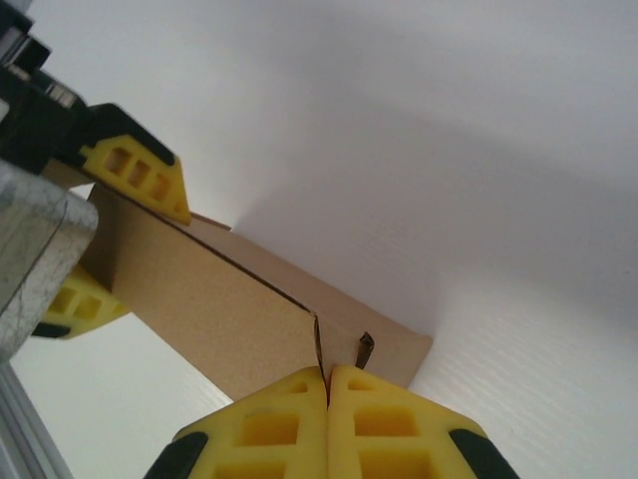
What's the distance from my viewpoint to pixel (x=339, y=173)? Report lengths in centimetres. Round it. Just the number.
25
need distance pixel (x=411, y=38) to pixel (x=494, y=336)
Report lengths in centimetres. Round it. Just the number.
19
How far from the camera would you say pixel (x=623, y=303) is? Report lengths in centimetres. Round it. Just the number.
17
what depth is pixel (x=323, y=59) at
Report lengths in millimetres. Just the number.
276
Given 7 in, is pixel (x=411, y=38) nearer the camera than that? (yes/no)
no
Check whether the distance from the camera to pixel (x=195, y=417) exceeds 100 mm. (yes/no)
yes
